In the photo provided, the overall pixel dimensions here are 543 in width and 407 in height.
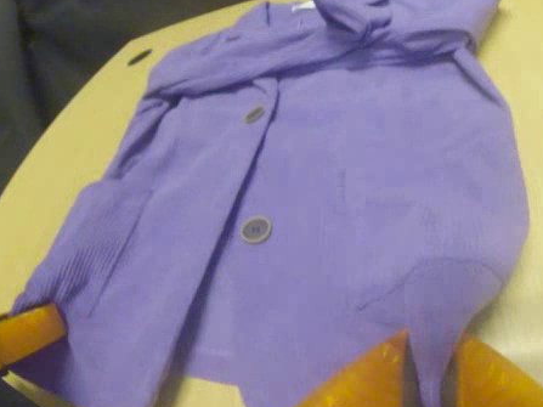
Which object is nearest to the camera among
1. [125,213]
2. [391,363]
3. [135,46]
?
[391,363]

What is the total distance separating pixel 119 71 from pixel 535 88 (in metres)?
0.680

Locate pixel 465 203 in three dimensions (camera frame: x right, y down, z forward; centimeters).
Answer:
(10.6, 0.1, 19.5)

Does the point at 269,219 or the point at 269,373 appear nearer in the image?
the point at 269,373

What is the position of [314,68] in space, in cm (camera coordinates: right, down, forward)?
(3.3, -13.9, 34.0)

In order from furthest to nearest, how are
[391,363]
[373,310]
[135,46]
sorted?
1. [135,46]
2. [373,310]
3. [391,363]

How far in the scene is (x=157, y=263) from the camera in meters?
0.266

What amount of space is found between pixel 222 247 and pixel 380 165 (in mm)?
119

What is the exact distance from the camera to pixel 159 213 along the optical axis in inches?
11.75

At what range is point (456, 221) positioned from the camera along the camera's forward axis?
0.190 m

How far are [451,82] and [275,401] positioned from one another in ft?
0.913

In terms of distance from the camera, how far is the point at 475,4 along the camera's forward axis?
0.894 feet

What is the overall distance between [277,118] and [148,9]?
0.625 metres

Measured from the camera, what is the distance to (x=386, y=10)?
39.8 cm

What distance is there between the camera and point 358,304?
18.8 cm

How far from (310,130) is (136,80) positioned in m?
0.411

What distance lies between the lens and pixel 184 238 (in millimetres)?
268

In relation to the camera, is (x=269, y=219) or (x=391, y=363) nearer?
(x=391, y=363)

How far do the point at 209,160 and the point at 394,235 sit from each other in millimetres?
169

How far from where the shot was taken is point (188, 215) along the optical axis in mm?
282

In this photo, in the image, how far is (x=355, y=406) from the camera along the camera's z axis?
0.098 meters

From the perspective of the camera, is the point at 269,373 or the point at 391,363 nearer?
the point at 391,363

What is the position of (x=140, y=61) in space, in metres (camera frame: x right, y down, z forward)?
(-0.262, -0.271, 0.649)
